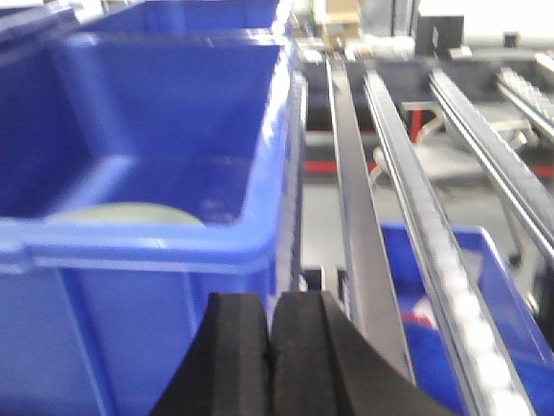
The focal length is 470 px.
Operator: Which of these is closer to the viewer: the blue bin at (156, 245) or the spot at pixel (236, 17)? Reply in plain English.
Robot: That would be the blue bin at (156, 245).
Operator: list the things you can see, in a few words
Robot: blue containers, metal rails, pale rounded object, dark gripper
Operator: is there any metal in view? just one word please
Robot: yes
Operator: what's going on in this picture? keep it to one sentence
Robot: a dark gripper points toward a big blue plastic container with a pale rounded object inside, next to some long metal rails.
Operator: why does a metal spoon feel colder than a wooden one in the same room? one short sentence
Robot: metal conducts heat away from your hand faster than wood does.
